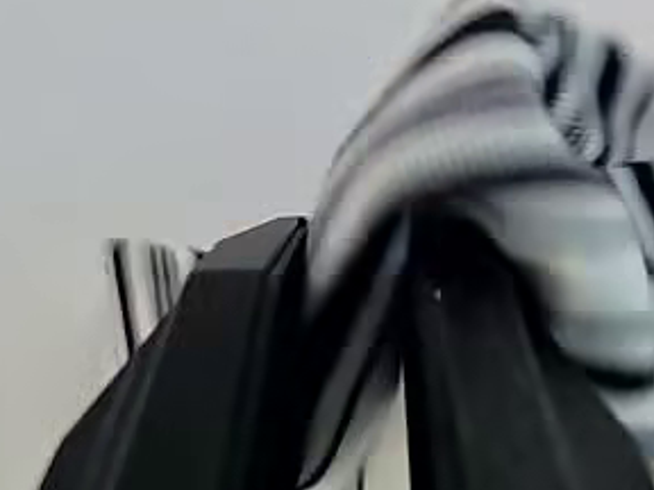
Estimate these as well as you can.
[request] So how far away from us is the spot at pixel (x=235, y=296) in this picture?
[reply] Around 7.2 centimeters
[request] Give me the range from the camera to the spot at pixel (x=577, y=175).
[reply] Around 7.6 centimeters
[request] Need depth of the spot at pixel (x=237, y=393) from the camera.
[reply] Around 6.2 centimeters
[request] How far into the scene is the spot at pixel (x=521, y=203), counting from the camera?
[reply] Around 7.4 centimeters
[request] Now find how far the spot at pixel (x=128, y=314) is from the spot at pixel (x=228, y=429).
[reply] Around 13.2 centimeters
[request] Could you work out the distance between the spot at pixel (x=235, y=296) and the spot at pixel (x=237, y=393)?
[reply] Around 1.2 centimeters
[request] How far is the spot at pixel (x=128, y=314) beyond the spot at pixel (x=228, y=429) as seen from the camera?
[reply] Around 12.4 centimeters
